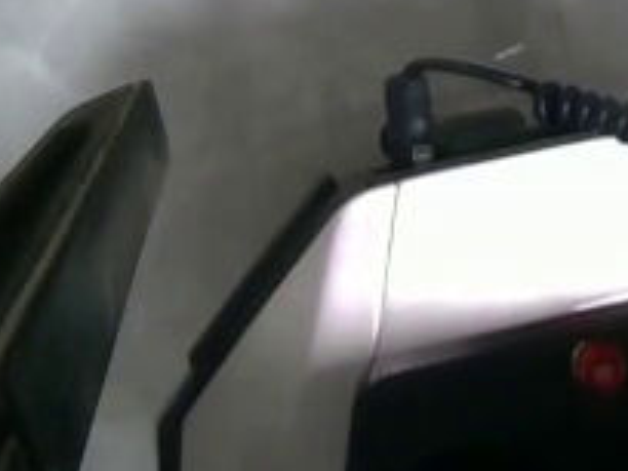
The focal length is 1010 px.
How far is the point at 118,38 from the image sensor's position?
68.1cm

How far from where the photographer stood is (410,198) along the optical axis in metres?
0.486

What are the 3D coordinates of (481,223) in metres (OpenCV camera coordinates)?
(0.084, -0.006, 0.491)

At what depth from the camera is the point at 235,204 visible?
2.365 feet

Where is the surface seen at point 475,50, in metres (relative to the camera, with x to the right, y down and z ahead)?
(0.116, -0.132, 0.701)

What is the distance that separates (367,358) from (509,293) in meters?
0.078

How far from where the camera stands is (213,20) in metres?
0.682

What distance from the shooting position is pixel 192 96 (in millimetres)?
695

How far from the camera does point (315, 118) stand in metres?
0.707

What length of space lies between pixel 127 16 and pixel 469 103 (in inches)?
10.27

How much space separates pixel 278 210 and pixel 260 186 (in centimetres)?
2.2

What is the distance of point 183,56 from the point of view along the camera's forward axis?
0.687 metres

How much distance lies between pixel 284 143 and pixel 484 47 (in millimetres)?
157

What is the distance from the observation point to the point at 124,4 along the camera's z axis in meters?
0.676

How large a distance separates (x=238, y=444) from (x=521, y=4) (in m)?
0.374

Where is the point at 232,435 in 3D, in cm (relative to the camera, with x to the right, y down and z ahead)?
(-3.7, 9.7, 51.0)

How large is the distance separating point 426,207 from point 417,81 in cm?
6.7

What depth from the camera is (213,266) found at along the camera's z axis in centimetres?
73.4
